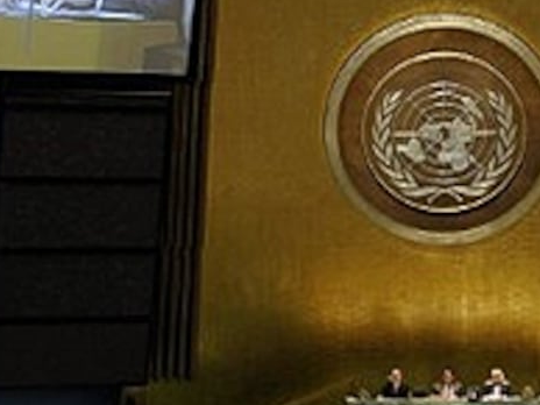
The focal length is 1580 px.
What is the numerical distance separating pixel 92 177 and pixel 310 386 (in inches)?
197

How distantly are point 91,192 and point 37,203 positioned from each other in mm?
712

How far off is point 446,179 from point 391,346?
8.79ft

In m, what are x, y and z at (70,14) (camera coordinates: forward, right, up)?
(20.69, -2.54, 2.40)

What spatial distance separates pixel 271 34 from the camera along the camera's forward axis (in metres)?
24.0

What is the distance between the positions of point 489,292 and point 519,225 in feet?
3.71

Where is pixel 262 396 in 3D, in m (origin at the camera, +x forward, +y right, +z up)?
(23.70, -0.11, -2.90)

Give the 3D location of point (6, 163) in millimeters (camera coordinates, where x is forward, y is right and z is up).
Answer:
(21099, -3427, 503)

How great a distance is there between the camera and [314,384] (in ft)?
78.5

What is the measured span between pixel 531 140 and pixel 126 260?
6.58m

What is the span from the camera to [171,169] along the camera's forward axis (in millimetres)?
22401

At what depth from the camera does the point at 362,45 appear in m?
24.1

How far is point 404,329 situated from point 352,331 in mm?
804

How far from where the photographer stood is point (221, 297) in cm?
2360

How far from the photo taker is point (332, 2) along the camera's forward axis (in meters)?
24.2

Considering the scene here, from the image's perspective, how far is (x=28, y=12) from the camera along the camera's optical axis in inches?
805

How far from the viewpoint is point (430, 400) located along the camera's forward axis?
69.5 ft

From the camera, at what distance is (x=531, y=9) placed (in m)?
23.9
